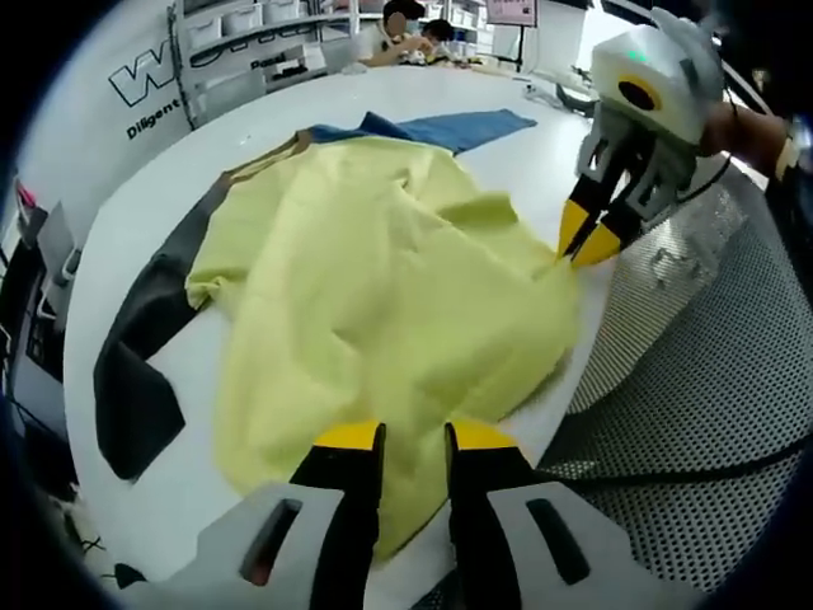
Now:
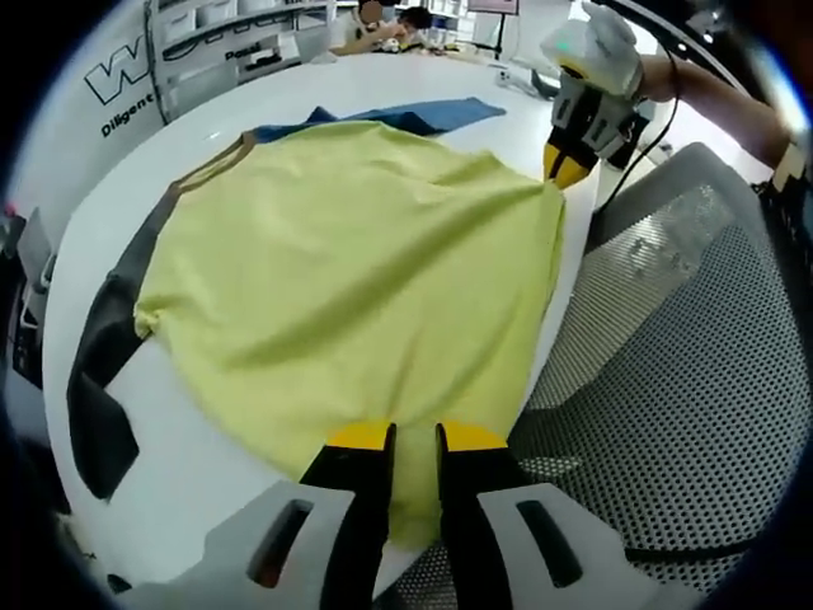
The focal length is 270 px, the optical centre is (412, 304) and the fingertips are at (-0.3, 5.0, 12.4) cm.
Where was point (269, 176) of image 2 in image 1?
[323, 173]
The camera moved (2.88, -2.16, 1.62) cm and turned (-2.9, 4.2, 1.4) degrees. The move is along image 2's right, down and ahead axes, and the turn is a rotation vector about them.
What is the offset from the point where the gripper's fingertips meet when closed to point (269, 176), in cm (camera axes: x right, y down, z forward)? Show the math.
Match in image 1: (323, 173)
Lens distortion: too large to triangulate
Estimated depth ≈ 22.1 cm
Right of the camera ≈ -14.3 cm
Down from the camera ≈ -12.9 cm
From the fingertips = (right, down, depth) - fingertips = (-14.3, -12.9, 22.1) - (-0.3, 5.0, 12.4) = (-14.0, -17.9, 9.7) cm
Would closing now pinch that exact spot? no
